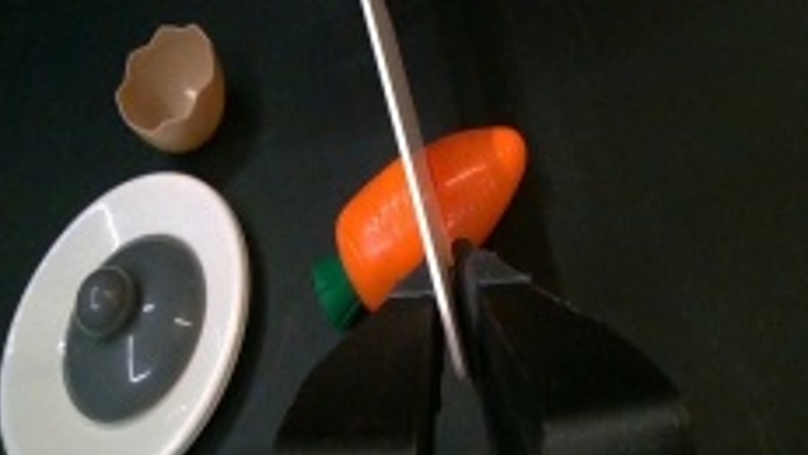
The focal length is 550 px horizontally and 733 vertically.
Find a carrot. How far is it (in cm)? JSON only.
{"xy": [383, 236], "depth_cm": 18.1}
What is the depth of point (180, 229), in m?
0.229
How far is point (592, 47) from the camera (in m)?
0.239
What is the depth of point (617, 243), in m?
0.203
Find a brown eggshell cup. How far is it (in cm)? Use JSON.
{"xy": [176, 78], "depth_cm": 25.9}
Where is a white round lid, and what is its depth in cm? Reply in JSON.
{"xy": [134, 330], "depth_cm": 20.3}
